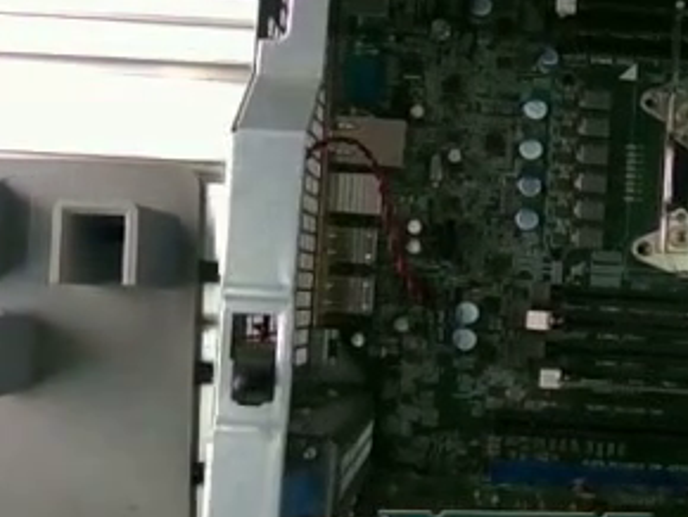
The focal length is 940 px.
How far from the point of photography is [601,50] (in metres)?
0.344

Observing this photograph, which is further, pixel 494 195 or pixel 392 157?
pixel 494 195

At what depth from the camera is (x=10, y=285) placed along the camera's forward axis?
15.29 inches

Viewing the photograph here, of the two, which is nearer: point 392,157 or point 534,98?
point 392,157

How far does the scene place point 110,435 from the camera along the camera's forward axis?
0.381 metres

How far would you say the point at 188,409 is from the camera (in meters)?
0.378

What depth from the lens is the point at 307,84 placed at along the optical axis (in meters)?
0.222

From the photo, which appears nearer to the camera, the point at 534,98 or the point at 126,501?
the point at 534,98

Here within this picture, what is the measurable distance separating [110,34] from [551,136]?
0.596ft

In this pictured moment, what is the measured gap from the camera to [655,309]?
337mm

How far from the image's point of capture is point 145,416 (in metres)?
0.380

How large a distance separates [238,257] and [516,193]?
166 mm

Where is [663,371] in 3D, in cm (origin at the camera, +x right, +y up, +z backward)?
(11.9, -4.2, -33.6)

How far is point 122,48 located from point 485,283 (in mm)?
174

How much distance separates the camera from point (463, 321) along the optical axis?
1.121 ft

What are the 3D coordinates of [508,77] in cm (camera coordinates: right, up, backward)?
(6.2, 6.9, -35.0)

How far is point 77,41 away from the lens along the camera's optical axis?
0.395 m

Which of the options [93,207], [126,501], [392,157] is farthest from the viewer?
[126,501]

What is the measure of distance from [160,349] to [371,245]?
99 mm

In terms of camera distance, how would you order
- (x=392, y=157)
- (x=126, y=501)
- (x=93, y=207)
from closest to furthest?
(x=392, y=157), (x=93, y=207), (x=126, y=501)

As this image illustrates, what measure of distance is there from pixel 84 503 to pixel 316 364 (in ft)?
0.401

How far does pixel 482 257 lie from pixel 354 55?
8.9cm

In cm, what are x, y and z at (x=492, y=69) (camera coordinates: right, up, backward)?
(5.6, 7.1, -35.1)
